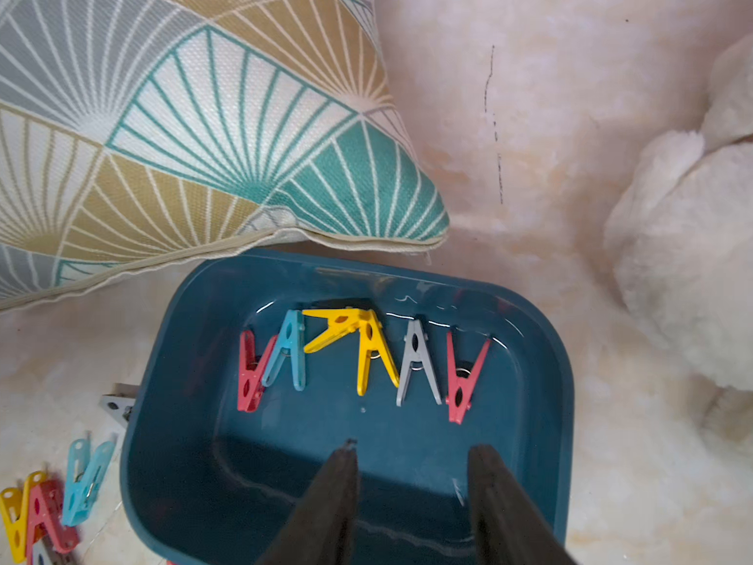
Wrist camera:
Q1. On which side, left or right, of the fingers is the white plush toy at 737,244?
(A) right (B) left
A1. (A) right

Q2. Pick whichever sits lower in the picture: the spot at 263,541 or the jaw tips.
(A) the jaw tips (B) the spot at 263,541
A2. (B) the spot at 263,541

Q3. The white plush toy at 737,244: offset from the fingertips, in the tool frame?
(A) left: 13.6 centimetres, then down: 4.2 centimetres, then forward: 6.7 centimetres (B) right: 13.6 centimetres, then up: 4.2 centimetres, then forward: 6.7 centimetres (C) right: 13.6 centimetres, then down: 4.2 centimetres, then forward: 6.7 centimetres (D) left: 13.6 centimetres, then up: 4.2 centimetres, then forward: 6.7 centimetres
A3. (B) right: 13.6 centimetres, then up: 4.2 centimetres, then forward: 6.7 centimetres

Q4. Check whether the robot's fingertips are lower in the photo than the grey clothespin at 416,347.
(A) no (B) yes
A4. (B) yes

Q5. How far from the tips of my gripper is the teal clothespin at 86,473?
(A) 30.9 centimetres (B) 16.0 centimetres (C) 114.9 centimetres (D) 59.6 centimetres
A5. (A) 30.9 centimetres

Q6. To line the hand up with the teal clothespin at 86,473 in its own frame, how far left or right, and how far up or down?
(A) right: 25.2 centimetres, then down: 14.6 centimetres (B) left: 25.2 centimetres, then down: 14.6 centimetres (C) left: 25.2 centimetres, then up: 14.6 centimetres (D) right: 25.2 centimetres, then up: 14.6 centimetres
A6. (B) left: 25.2 centimetres, then down: 14.6 centimetres

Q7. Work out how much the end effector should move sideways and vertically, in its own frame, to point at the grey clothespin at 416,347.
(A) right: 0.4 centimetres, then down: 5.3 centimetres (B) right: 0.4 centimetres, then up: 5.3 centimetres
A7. (A) right: 0.4 centimetres, then down: 5.3 centimetres

